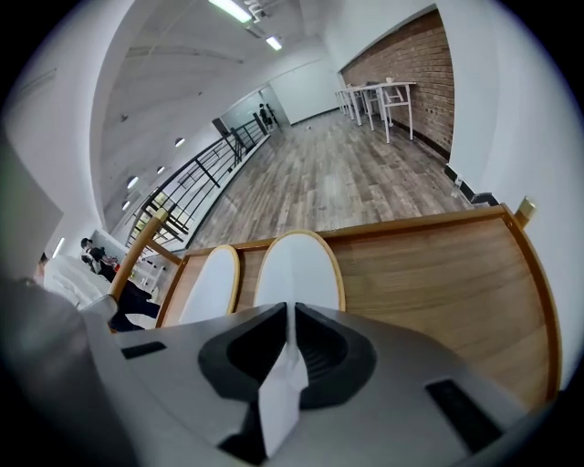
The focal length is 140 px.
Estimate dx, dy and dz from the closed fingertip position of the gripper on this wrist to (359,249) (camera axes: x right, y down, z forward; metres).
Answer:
(0.085, -0.039, 0.040)

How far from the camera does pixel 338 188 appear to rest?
4.158 feet

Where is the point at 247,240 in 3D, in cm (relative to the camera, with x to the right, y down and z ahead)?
(-44.3, 3.1, 139.5)

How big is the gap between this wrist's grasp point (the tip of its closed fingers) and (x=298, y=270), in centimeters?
3.9

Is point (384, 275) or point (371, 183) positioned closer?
point (384, 275)

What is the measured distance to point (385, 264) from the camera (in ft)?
0.408

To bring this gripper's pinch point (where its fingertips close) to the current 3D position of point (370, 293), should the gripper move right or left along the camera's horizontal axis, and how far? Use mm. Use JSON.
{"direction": "right", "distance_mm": 84}

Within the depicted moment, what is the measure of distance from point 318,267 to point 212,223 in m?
2.410

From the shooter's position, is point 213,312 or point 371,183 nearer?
point 213,312

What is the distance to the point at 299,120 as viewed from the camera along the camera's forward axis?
15.069 ft

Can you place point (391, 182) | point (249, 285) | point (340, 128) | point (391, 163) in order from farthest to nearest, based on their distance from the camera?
point (340, 128) → point (391, 163) → point (391, 182) → point (249, 285)

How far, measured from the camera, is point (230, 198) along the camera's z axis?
2447 mm

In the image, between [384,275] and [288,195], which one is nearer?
[384,275]

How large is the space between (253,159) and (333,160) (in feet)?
9.697

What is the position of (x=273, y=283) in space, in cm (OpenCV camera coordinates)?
(-1.8, 4.8, 13.9)

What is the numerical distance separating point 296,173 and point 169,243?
301.1cm

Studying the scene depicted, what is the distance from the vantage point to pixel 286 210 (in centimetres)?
141.0

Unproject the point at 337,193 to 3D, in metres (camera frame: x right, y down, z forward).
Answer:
(0.438, -0.410, 1.229)

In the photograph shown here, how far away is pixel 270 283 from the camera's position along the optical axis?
14.0cm

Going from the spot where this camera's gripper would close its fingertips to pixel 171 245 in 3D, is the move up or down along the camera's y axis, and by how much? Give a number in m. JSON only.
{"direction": "down", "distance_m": 0.119}

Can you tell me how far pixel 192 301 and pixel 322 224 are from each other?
1.008 metres

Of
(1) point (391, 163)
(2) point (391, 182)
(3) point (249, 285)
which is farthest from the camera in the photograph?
(1) point (391, 163)

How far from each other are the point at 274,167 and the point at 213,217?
1447 mm

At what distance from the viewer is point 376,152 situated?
4.509ft

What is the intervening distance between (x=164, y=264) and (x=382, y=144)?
165.41 inches

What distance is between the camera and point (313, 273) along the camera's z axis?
13.1cm

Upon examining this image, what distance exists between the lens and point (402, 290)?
104mm
